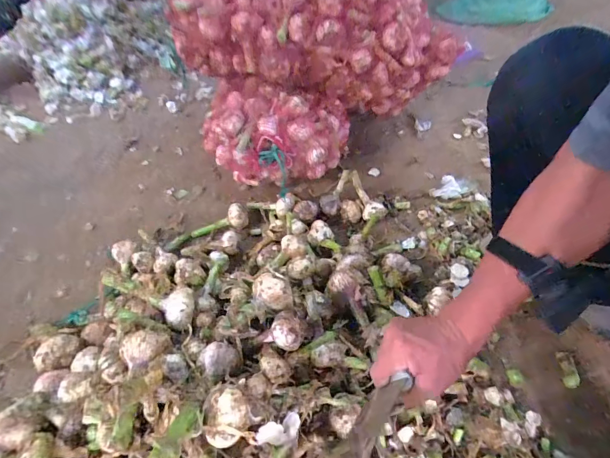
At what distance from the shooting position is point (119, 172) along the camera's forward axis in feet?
3.10

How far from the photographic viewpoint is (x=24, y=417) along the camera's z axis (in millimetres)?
484

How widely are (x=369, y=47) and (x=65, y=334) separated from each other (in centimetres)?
80.7

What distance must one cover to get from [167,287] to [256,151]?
0.36 metres

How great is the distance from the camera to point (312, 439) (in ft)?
1.50

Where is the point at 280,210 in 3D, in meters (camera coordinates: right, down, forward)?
(-0.057, -0.042, 0.781)

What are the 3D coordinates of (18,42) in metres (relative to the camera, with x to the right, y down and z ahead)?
(-1.053, -0.684, 1.249)

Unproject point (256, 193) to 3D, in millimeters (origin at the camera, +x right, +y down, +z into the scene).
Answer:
(-130, -95, 906)

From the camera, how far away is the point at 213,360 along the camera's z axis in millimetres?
406

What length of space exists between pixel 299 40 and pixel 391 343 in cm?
67.1

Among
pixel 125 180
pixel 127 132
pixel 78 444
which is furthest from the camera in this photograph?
pixel 127 132

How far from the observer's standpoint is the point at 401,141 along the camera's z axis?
37.87 inches

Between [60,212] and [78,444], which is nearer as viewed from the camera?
[78,444]

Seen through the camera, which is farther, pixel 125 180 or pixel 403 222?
pixel 125 180

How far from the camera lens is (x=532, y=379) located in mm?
552

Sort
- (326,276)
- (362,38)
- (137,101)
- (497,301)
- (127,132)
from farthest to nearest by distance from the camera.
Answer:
1. (137,101)
2. (127,132)
3. (362,38)
4. (326,276)
5. (497,301)

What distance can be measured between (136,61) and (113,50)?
0.08 m

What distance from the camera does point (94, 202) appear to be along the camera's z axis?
966mm

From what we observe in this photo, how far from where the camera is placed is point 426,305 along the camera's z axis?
1.934ft

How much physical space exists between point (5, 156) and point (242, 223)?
2.951 feet

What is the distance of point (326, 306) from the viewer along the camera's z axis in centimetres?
53.0

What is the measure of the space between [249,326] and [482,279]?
0.958ft

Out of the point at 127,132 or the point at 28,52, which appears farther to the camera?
the point at 28,52
